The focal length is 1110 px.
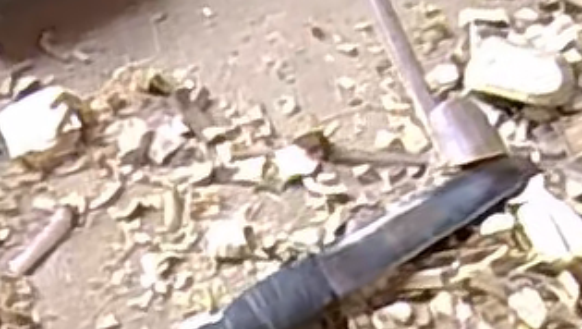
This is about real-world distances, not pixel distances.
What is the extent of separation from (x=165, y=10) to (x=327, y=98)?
0.455 ft

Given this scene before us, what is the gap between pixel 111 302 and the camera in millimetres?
648

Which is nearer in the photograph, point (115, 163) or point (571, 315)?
point (571, 315)

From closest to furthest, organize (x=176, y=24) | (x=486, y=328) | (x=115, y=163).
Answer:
(x=486, y=328), (x=115, y=163), (x=176, y=24)

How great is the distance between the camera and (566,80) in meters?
0.721

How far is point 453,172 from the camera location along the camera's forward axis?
689mm

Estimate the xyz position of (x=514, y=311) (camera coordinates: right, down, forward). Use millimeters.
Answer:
(129, 85, 641)

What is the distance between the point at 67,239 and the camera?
0.668 meters

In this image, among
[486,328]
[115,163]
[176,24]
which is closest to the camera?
[486,328]

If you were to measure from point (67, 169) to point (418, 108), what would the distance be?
230 mm

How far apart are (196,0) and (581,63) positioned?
0.889 feet

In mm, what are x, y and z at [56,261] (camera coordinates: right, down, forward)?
(-140, 58, 660)

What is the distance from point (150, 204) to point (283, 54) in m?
0.149

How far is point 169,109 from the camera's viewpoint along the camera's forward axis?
724mm

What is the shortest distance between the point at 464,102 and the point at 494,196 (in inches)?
3.06

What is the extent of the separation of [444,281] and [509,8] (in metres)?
0.230

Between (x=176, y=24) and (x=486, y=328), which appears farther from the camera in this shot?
(x=176, y=24)

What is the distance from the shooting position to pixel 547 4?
2.567ft

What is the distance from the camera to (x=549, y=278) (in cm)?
64.5

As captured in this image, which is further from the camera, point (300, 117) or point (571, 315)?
point (300, 117)

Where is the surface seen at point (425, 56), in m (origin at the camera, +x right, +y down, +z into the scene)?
(0.092, -0.074, 0.756)

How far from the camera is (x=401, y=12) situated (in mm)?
782

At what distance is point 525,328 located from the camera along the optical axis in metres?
0.636
